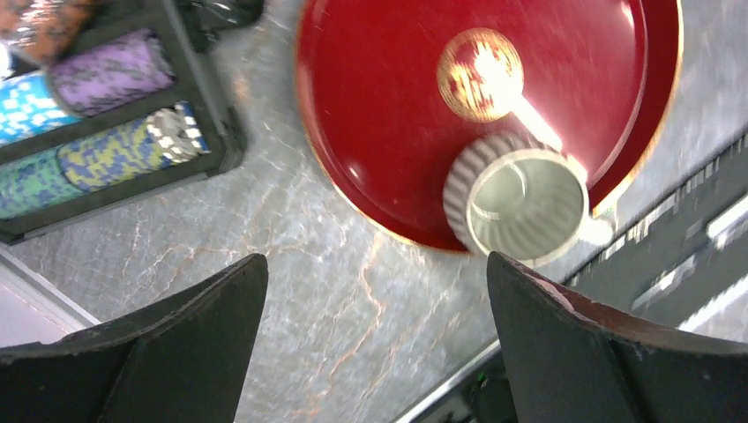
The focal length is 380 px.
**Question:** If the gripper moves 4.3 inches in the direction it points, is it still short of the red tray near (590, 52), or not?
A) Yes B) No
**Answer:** A) Yes

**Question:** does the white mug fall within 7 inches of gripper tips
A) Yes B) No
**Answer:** B) No

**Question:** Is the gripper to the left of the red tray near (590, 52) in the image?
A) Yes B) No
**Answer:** A) Yes

